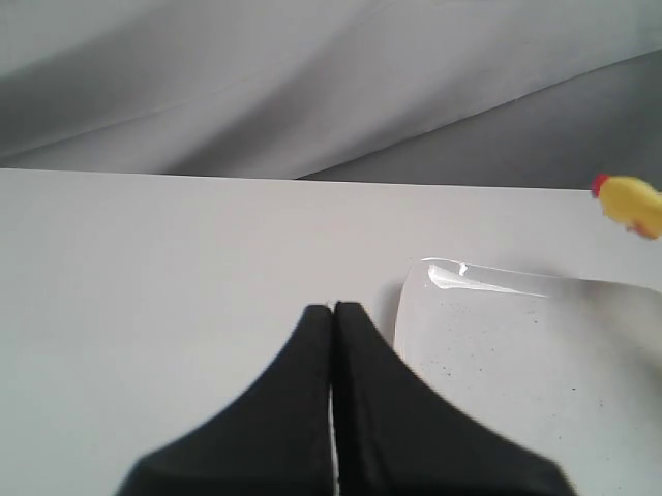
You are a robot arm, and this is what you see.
(1) How far are the fingers' ends from the plate at (487, 352), in millimeters?
Solution: Around 283 mm
